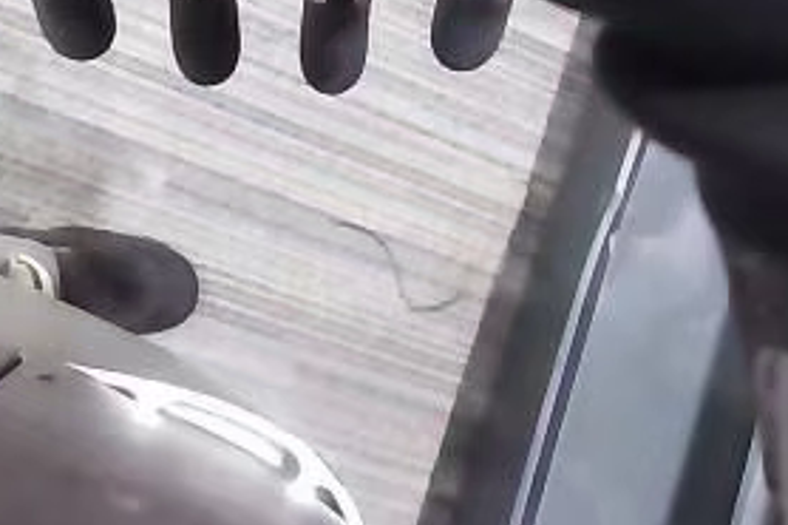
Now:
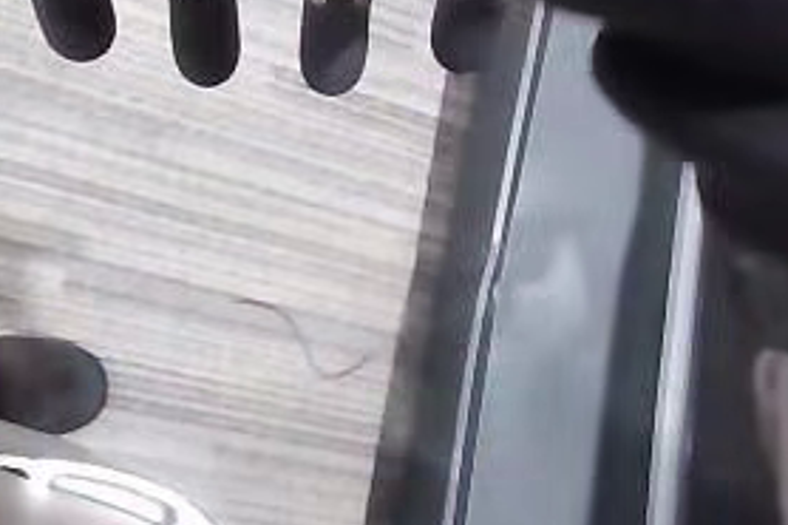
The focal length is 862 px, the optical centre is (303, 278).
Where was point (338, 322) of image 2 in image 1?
[435, 255]
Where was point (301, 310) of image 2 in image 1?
[399, 239]
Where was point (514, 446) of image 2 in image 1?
[608, 404]
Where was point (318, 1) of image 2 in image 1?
on the gripper
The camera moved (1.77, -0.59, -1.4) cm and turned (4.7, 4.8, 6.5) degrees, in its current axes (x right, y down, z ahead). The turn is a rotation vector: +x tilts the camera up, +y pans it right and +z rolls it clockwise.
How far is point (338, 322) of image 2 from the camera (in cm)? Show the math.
Match in image 1: (435, 255)
Lens distortion: small
Without the rotation = (435, 255) rotated by (-4.7, -4.8, -6.5) degrees = (363, 315)
Shift in x = 363 - 338 = 25 px
Pixels from centre = 363 - 303 = 60 px
Depth = (focal length * move right - pixels from centre * move ahead) / shift = (862 * 1.77 - 60 * (-1.4)) / 25 = (1525.74 - (-84)) / 25 = 1609.74 / 25 = 64.4 cm
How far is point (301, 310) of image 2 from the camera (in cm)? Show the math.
Match in image 1: (399, 239)
Lens distortion: small
Without the rotation = (399, 239) rotated by (-4.7, -4.8, -6.5) degrees = (325, 303)
Shift in x = 325 - 301 = 24 px
Pixels from centre = 325 - 303 = 22 px
Depth = (focal length * move right - pixels from centre * move ahead) / shift = (862 * 1.77 - 22 * (-1.4)) / 24 = (1525.74 - (-30.8)) / 24 = 1556.54 / 24 = 64.9 cm
